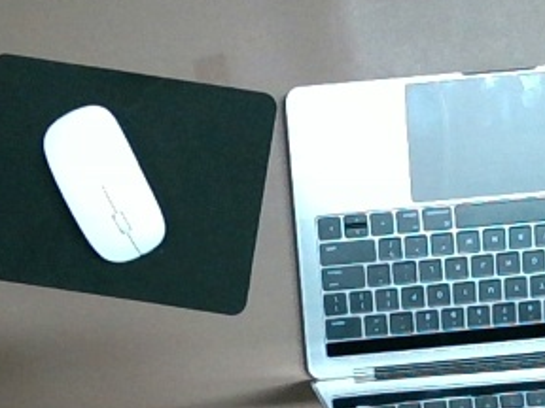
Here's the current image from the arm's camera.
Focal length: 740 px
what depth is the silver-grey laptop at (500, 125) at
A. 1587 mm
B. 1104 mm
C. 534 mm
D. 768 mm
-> C
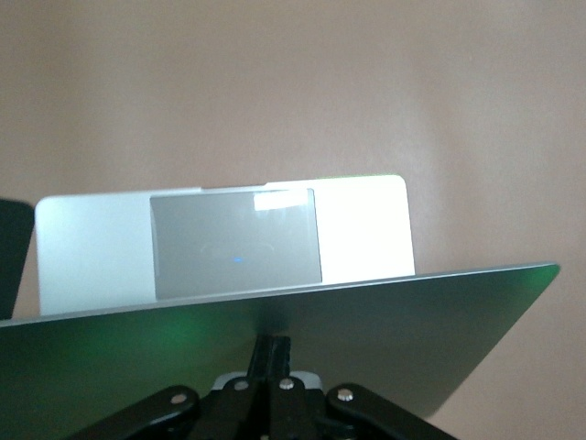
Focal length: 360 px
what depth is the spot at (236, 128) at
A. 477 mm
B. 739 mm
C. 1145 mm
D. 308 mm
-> D
